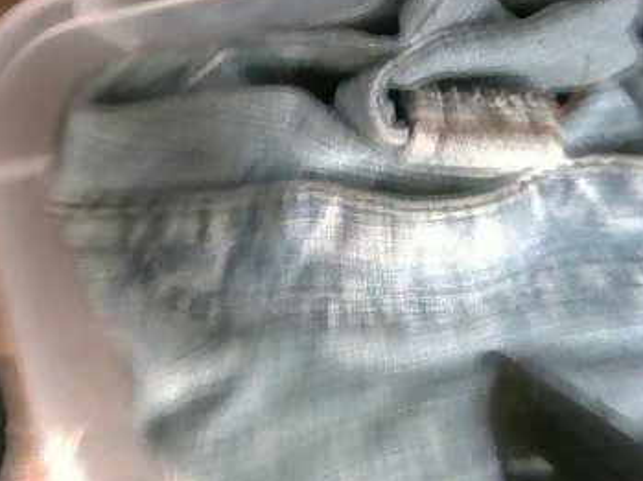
[INFO] claw alignment to the garment at (350, 218): 1 inch to the right / 0 inches up.
[INFO] gripper advance to level with the garment at (350, 218): 2 inches.
